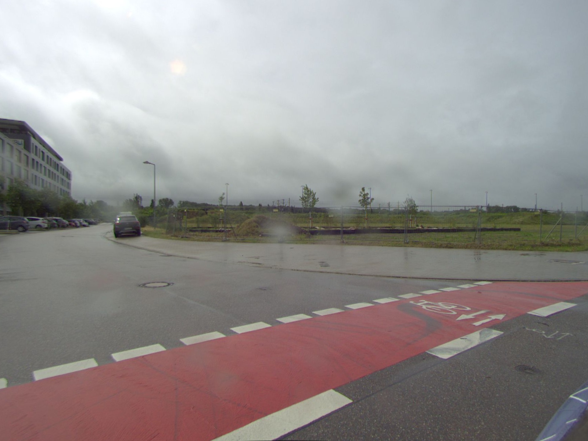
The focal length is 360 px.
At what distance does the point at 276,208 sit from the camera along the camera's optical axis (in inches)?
809

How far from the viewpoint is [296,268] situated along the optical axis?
11.2 m

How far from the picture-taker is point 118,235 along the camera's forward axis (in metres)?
28.3

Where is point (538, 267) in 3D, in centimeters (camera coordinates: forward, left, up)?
(1056, -699, -129)

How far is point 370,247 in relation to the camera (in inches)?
703

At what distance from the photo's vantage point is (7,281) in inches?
327

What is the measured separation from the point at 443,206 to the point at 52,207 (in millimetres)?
52662

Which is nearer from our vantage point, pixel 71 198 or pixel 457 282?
pixel 457 282

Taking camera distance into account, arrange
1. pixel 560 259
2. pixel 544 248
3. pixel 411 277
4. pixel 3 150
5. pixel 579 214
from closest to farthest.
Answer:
pixel 411 277 → pixel 560 259 → pixel 544 248 → pixel 579 214 → pixel 3 150

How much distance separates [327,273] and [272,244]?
32.0 feet

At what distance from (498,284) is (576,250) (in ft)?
37.5

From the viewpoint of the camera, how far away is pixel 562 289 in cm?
769

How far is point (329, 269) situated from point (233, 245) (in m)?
9.52

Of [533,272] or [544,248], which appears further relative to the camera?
[544,248]

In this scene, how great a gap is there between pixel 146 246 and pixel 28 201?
2906cm

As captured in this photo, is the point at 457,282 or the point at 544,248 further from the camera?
the point at 544,248

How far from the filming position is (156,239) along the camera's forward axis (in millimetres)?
23375

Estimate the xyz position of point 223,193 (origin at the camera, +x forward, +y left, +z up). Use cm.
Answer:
(5474, 1060, 393)

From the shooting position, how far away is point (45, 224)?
41.1 m

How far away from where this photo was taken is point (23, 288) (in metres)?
7.37

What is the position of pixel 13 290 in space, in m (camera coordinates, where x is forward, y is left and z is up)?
(7.21, 5.60, -1.35)

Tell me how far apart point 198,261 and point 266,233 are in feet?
39.7

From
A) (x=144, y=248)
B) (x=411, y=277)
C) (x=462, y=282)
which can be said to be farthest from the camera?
(x=144, y=248)
